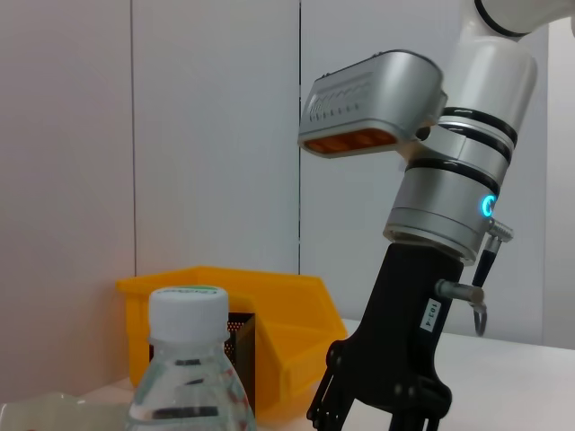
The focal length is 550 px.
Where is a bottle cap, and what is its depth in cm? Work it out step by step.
Location: (189, 314)
Edge pixels: (149, 314), (227, 314)
Apparent size = 227 - 149 = 78 px
True size ≈ 3.0 cm
Distance = focal length × true size / apparent size = 550 × 3.0 / 78 = 21.2 cm
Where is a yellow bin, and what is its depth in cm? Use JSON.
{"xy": [298, 322], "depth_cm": 63.2}
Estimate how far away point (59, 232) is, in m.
0.557
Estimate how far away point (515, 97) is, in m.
0.370
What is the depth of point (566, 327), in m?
2.037
